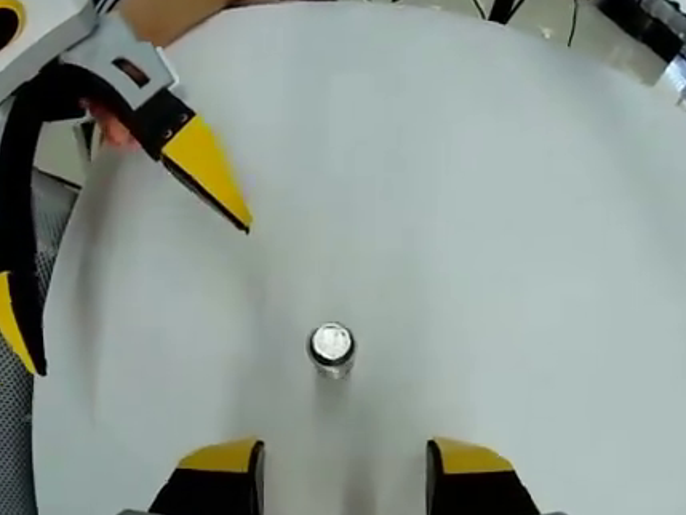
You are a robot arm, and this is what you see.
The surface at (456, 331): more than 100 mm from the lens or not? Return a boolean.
True

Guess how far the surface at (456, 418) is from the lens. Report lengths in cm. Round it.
Approx. 14 cm.

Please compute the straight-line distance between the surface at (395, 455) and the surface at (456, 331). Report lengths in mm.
Approx. 65 mm.

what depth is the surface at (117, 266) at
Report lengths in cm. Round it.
Approx. 17 cm.

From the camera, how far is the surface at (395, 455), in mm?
Approx. 132 mm.

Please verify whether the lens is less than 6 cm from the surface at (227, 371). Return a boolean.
False

